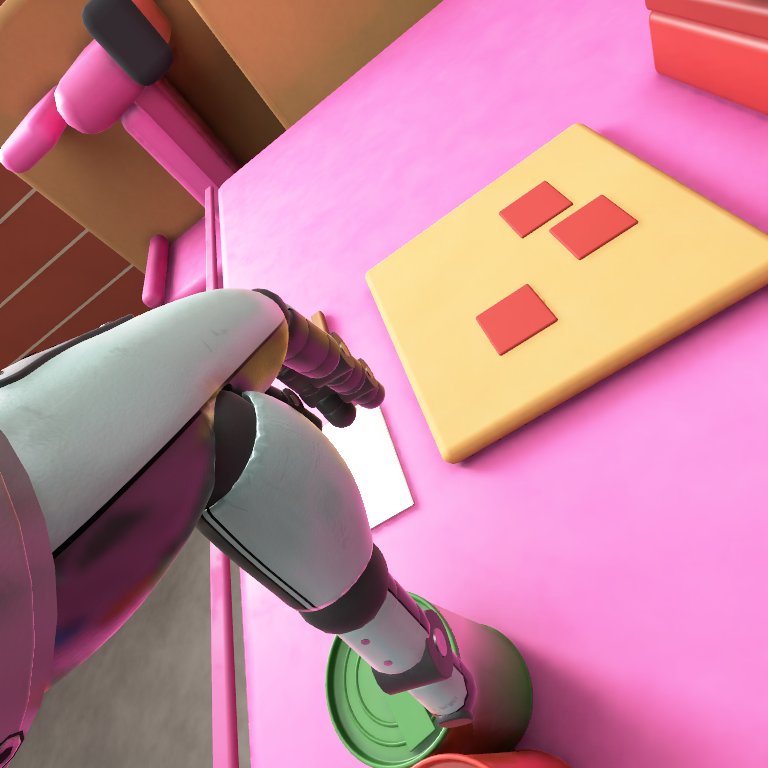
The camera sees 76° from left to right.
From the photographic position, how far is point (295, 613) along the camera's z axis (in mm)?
371

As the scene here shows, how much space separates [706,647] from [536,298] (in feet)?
0.80

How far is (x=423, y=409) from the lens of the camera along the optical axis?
0.39 meters

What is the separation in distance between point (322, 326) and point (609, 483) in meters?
0.33

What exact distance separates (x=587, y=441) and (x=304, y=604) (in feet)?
0.88

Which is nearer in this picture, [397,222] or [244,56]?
[397,222]

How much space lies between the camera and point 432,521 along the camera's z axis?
351 mm

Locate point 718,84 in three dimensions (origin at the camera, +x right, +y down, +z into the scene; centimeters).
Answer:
(27.4, -24.6, 40.0)

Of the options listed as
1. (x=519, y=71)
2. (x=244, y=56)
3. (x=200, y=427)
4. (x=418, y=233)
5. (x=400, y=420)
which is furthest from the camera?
(x=244, y=56)

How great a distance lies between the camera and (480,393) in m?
0.36

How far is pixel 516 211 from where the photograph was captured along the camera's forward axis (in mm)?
444

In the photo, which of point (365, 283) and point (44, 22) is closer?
point (365, 283)

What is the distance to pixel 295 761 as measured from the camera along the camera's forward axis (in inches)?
12.37

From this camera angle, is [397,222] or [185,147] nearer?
[397,222]

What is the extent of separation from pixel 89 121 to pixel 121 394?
1215 mm

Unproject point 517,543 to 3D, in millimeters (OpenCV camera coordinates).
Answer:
(85, 102, 312)

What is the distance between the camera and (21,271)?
2114 millimetres

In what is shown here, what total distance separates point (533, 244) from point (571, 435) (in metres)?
0.17

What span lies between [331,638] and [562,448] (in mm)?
209

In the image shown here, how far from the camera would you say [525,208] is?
1.444 feet

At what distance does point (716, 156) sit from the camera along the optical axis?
1.263ft

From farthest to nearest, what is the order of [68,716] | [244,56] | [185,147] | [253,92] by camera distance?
[68,716]
[253,92]
[185,147]
[244,56]

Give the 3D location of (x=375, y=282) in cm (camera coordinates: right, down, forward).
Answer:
(-0.9, -10.5, 50.5)
